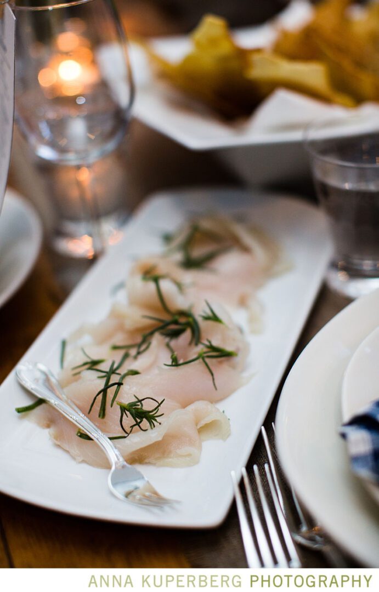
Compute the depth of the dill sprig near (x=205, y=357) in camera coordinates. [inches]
23.8

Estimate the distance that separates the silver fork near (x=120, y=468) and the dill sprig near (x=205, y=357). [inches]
4.3

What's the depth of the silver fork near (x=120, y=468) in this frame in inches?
20.9

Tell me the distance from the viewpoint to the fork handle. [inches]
22.5

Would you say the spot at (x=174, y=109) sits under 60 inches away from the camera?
yes

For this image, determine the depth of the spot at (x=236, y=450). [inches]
21.4

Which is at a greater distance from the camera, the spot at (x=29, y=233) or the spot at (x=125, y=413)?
spot at (x=29, y=233)

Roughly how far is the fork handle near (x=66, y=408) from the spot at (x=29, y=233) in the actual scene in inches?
8.8

